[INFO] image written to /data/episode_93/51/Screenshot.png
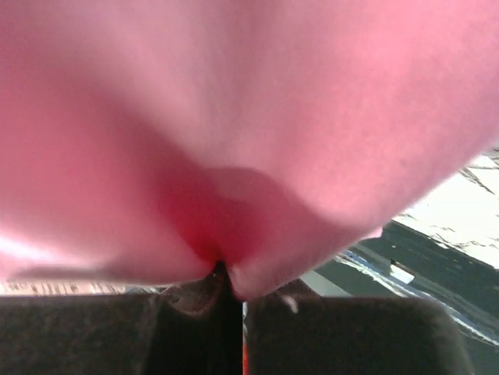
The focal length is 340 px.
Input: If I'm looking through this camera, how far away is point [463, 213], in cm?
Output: 16.0 centimeters
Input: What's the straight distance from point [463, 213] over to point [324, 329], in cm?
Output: 16.2 centimeters
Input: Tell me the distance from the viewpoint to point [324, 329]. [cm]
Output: 3.1 centimeters
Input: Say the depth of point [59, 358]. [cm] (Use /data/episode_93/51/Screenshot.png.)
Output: 3.1 centimeters
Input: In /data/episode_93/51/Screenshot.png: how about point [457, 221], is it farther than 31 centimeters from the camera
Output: no
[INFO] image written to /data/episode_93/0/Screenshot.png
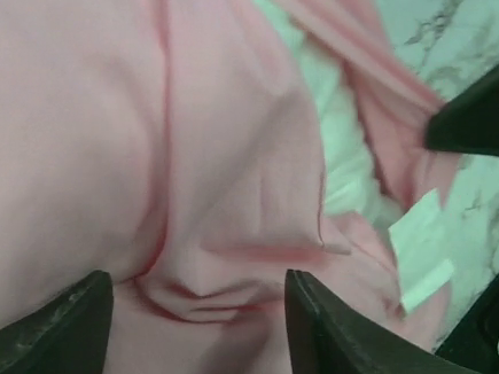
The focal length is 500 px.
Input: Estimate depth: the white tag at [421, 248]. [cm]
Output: 22.8 centimeters
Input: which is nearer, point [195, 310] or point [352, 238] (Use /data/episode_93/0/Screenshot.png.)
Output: point [195, 310]
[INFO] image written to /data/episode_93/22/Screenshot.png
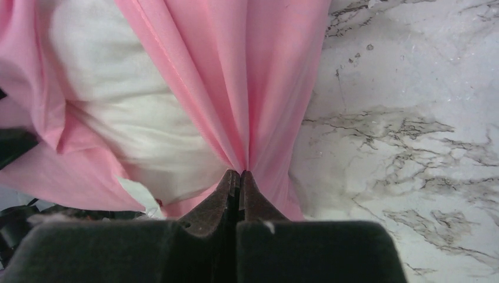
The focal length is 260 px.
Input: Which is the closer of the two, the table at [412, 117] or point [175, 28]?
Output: point [175, 28]
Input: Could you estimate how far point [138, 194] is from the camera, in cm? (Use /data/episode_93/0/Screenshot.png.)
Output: 15.9 centimeters
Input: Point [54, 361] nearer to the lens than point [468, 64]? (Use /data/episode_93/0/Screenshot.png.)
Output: yes
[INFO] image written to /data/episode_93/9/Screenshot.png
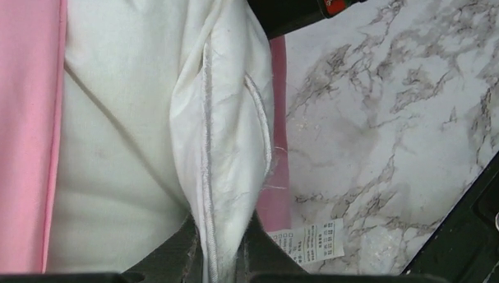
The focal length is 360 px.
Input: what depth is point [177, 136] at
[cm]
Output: 12.4 centimeters
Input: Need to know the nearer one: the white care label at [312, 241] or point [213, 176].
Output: point [213, 176]
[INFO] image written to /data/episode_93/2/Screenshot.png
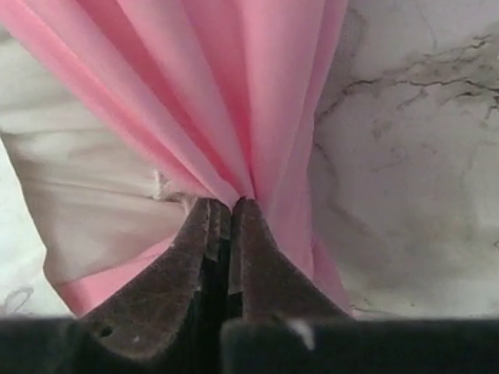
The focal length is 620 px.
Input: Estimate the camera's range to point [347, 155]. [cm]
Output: 30.7 centimeters
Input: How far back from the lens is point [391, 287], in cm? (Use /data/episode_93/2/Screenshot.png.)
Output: 31.5 centimeters
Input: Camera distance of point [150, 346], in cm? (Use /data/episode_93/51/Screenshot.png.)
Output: 3.3 centimeters
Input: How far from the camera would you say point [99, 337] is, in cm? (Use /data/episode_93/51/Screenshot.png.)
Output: 3.1 centimeters
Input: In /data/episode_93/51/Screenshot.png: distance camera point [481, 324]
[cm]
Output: 19.9 centimeters
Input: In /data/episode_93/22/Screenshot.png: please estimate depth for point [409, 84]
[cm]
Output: 22.5 centimeters
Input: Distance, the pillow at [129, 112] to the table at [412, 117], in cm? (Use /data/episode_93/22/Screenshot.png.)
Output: 23.3 centimeters
